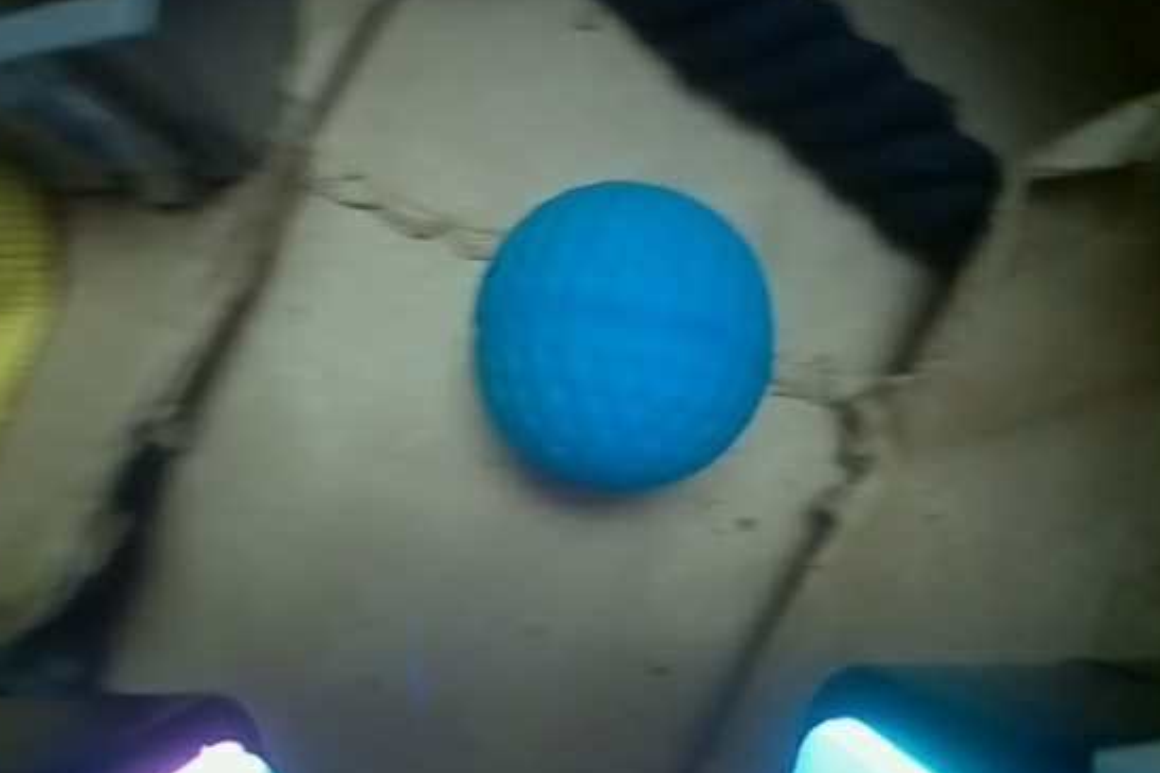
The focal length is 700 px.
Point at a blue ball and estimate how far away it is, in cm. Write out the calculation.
Pixel: (625, 333)
Opposite edges: (624, 183), (624, 490)
Apparent size = 490 - 183 = 307 px
Actual size ~ 4.3 cm
Depth = focal length * actual size / apparent size = 700 * 4.3 / 307 = 9.8 cm
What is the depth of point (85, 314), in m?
0.11
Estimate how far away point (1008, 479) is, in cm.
11.1
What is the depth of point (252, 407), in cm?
11.4
